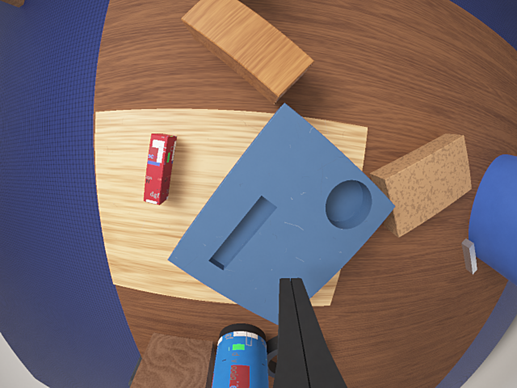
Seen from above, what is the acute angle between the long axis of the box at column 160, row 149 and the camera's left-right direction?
77°
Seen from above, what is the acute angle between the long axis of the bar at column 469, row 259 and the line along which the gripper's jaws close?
51°
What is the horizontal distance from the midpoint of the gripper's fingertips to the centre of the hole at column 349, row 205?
6.6 centimetres
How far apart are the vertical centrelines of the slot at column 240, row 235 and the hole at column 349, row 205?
9.1 centimetres
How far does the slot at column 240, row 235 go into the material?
0.8 centimetres
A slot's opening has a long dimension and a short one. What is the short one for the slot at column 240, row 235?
1.6 centimetres
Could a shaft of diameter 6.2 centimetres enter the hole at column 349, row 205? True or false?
false
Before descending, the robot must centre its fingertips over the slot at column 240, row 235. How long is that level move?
3.7 centimetres
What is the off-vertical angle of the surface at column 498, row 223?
0°
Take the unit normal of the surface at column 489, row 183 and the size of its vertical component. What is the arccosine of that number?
90°
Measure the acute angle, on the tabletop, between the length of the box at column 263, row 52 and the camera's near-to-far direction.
44°
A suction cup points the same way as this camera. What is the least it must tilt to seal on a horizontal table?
15°
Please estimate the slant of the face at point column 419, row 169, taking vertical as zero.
90°
